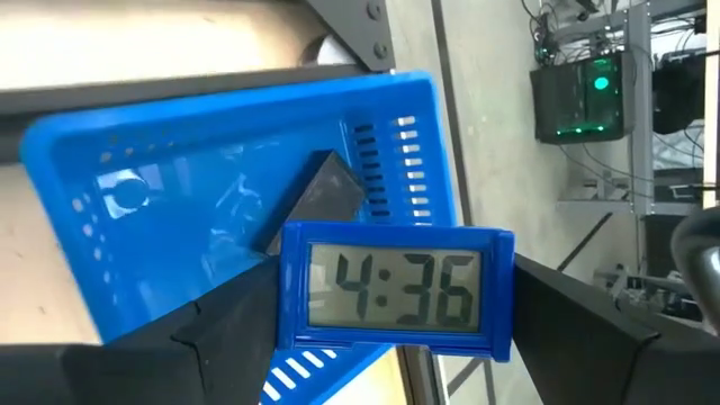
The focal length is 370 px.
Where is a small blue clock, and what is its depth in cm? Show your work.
Position in the image: (403, 285)
Edge pixels: (281, 285), (512, 295)
Size in the image = √((512 - 281)² + (295 - 285)²) = 231 px
Physical size ≈ 5.9 cm
Depth = focal length · physical size / size in the image = 370 · 5.9 / 231 = 9.5 cm
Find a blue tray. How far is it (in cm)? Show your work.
Position in the image: (161, 174)
Edge pixels: (58, 235), (436, 108)
Size in the image = √((436 - 58)² + (235 - 108)²) = 399 px
Physical size ≈ 15.8 cm
Depth = focal length · physical size / size in the image = 370 · 15.8 / 399 = 14.7 cm
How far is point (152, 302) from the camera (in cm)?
14.9
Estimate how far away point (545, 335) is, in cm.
8.2
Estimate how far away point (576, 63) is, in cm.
209.7
